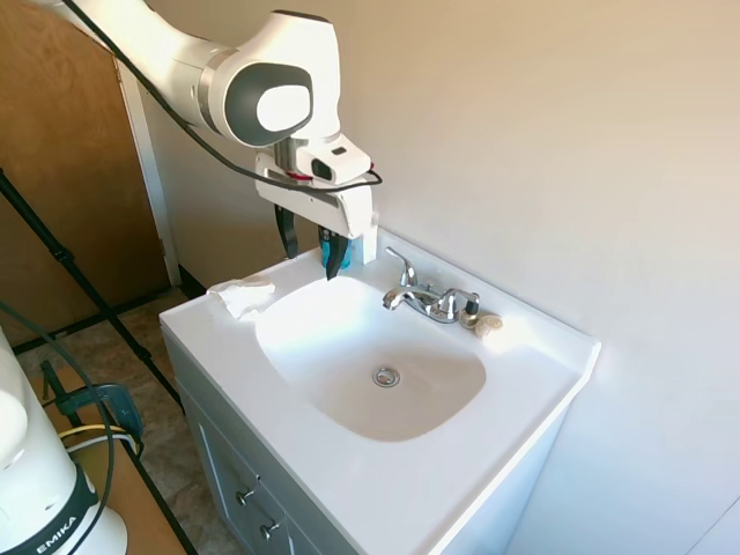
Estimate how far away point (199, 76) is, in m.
0.467
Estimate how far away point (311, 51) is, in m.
0.493
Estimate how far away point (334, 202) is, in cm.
59.1
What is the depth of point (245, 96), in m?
0.444
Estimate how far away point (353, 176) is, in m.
0.556
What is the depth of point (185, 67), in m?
0.479
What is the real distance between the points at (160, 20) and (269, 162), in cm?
21.1
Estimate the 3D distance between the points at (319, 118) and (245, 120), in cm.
11.2
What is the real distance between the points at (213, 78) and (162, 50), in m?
0.077
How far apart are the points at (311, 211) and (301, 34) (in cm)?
22.0
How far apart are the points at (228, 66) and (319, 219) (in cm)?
22.6
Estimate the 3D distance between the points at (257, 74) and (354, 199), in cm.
18.3
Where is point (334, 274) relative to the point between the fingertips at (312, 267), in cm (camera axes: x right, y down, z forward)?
3.7, 1.1, -3.3
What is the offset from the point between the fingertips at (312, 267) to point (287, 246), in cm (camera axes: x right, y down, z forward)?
-4.0, -3.3, 0.1
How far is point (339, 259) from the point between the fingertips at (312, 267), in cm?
6.6
